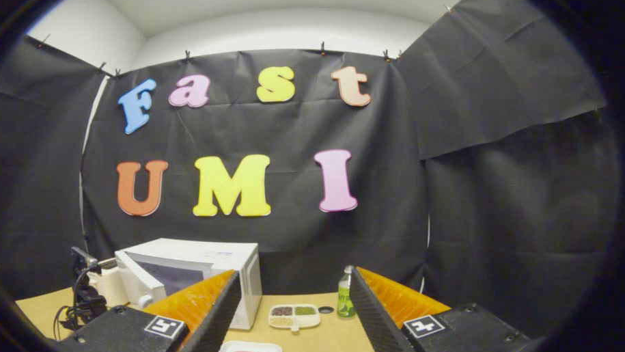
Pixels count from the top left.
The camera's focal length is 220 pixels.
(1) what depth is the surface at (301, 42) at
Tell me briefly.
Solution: Looks like 1.198 meters.
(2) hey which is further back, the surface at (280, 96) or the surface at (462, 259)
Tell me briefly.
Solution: The surface at (280, 96) is deeper.
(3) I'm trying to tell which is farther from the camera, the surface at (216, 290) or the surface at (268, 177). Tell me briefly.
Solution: It's the surface at (268, 177).
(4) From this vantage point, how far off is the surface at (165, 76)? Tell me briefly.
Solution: Looks like 0.892 meters.
